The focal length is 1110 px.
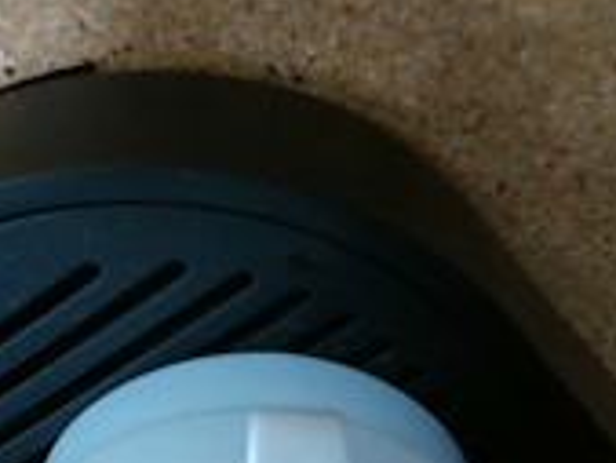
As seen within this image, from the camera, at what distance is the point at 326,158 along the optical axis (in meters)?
0.142

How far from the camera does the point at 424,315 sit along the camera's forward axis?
142 millimetres

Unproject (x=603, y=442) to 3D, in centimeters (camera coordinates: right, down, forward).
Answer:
(4.1, 2.9, 15.6)

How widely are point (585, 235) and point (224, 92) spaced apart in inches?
2.42

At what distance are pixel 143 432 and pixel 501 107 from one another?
0.222ft

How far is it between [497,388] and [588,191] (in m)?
0.037

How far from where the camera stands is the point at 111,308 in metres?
0.141

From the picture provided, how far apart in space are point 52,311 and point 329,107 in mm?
47

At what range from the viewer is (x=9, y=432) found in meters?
0.152

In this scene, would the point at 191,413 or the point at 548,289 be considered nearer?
the point at 191,413

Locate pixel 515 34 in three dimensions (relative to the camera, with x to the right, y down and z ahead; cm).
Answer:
(2.8, -2.6, 15.4)

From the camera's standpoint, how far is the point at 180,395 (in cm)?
14.1

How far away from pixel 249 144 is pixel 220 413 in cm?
3.4

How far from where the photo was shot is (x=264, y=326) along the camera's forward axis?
0.469 feet

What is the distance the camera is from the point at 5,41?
0.496ft

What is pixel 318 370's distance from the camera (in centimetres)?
14.5

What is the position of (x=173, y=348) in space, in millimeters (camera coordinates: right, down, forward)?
(-18, 15, 145)

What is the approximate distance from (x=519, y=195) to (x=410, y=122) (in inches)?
0.83

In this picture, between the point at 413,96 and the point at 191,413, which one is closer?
the point at 191,413

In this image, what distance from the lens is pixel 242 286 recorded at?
0.457ft

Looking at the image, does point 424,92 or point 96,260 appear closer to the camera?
point 96,260
